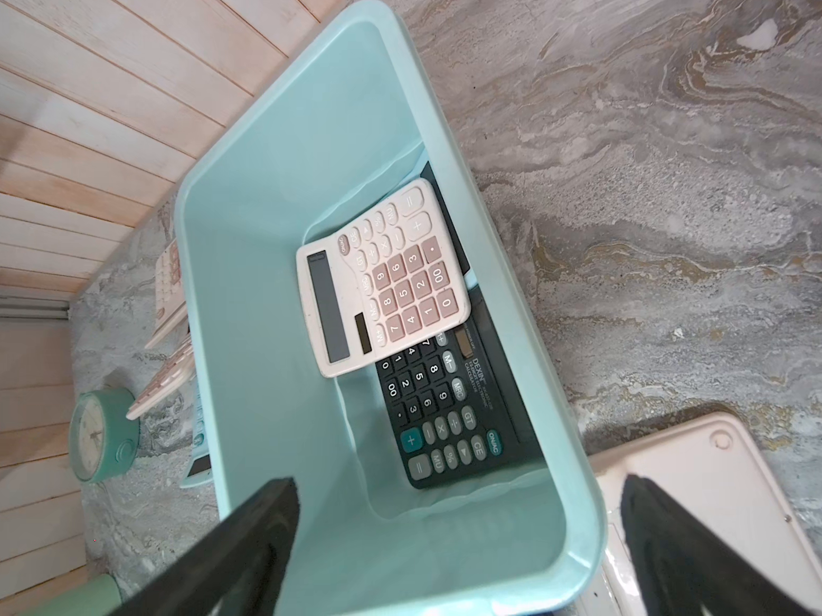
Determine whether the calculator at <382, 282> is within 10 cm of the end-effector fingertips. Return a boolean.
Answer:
False
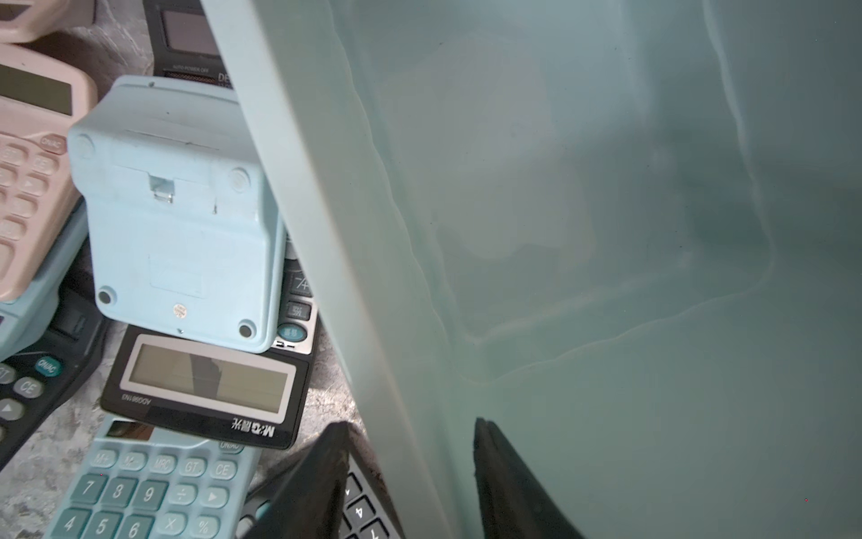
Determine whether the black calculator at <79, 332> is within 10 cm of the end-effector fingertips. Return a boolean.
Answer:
False
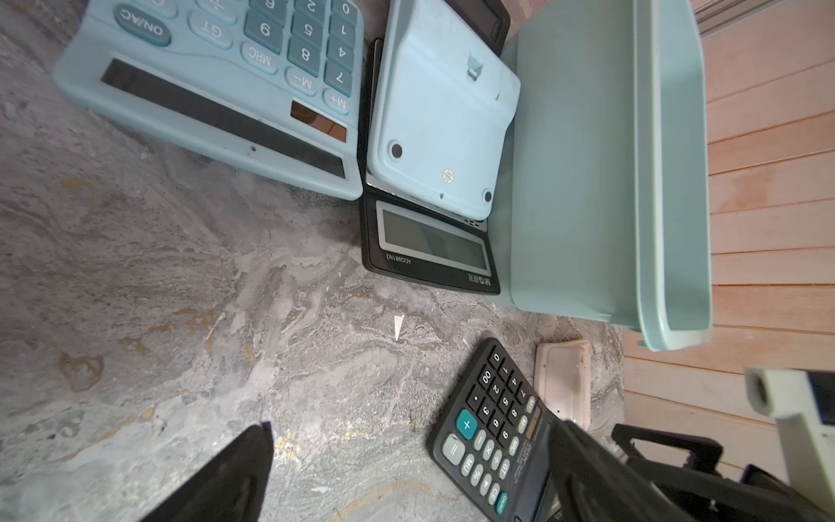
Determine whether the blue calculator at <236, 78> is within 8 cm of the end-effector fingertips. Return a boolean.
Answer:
False
